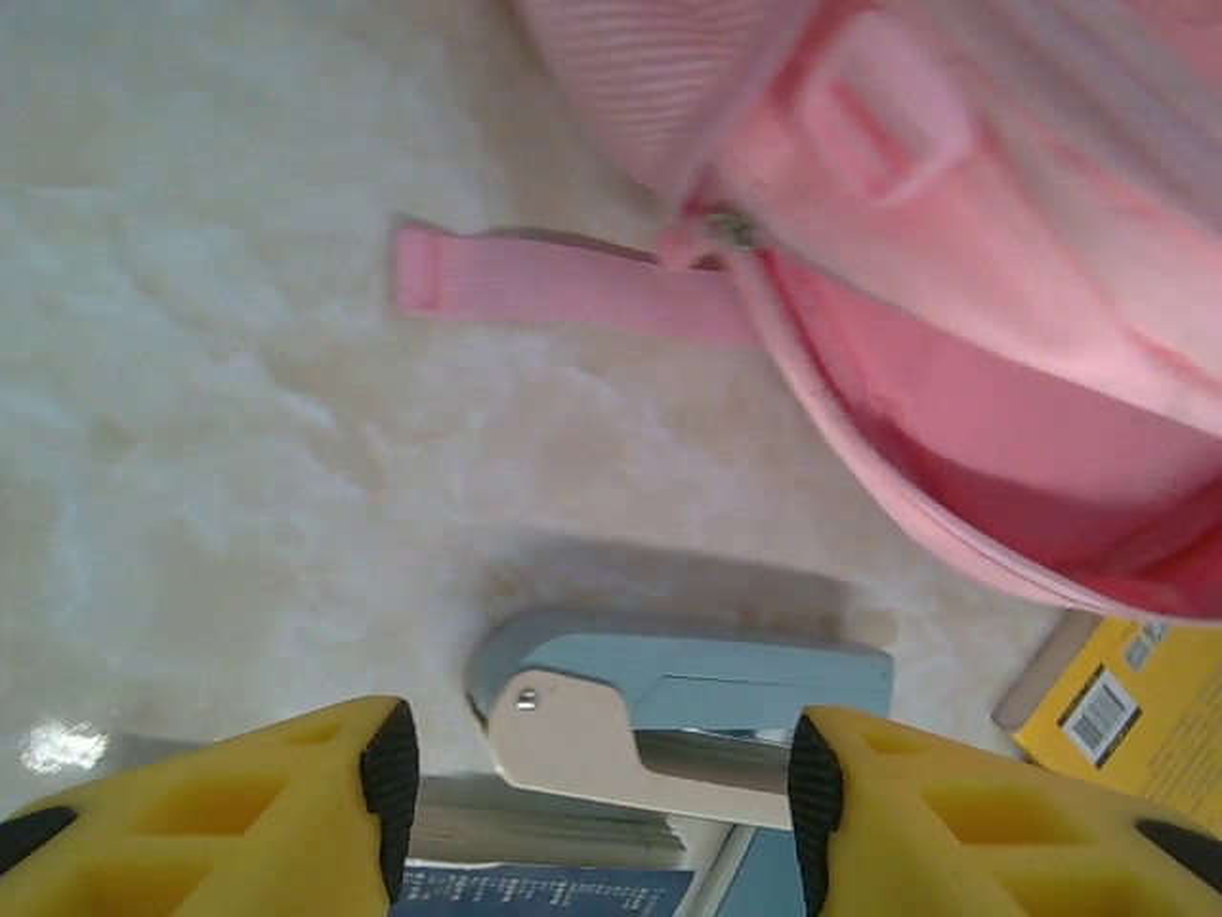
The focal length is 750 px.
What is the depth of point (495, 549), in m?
0.249
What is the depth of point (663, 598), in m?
0.271
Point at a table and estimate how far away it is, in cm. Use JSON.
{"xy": [193, 383], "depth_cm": 21.6}
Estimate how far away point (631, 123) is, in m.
0.189
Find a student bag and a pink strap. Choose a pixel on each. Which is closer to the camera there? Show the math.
Student bag: pixel (993, 230), depth ≈ 15.8 cm
Pink strap: pixel (556, 287), depth ≈ 24.5 cm
Depths: 15.8 < 24.5
Answer: student bag
